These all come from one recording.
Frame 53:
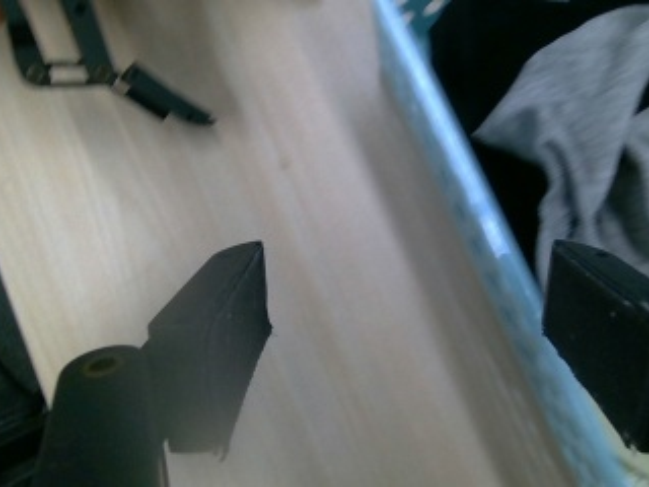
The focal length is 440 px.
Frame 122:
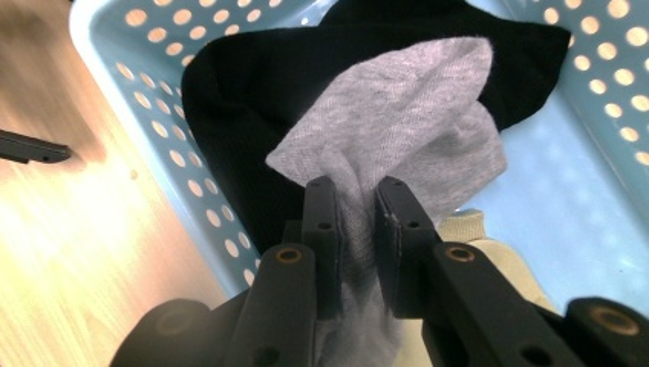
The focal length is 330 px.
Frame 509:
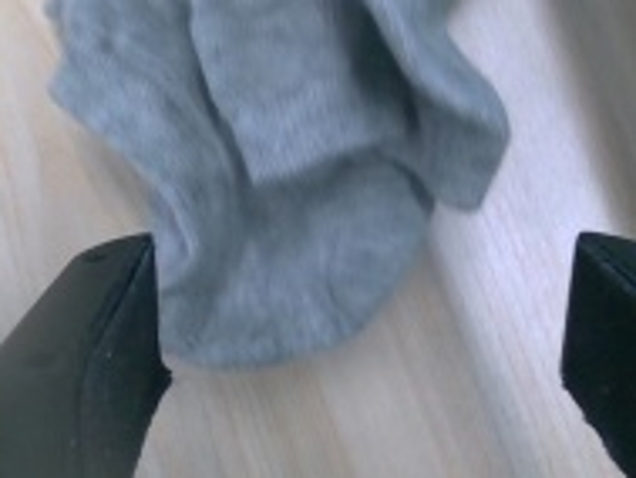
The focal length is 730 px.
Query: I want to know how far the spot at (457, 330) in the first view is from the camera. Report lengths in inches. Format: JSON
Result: {"value_in": 7.7}
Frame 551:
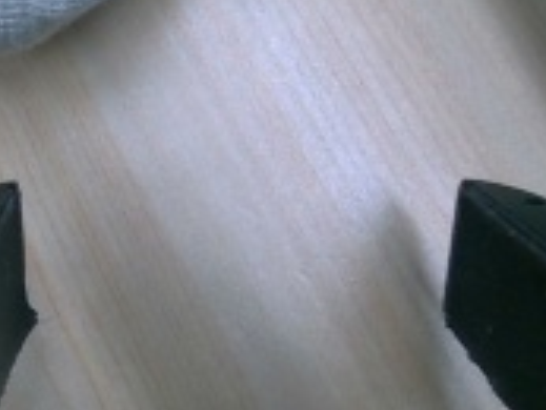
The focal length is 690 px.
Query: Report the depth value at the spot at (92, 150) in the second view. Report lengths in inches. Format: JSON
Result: {"value_in": 8.6}
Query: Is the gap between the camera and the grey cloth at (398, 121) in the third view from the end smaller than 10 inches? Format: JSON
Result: {"value": true}
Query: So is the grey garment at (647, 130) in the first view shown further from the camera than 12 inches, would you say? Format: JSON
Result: {"value": false}
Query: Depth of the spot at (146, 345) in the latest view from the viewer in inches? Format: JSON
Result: {"value_in": 4.6}
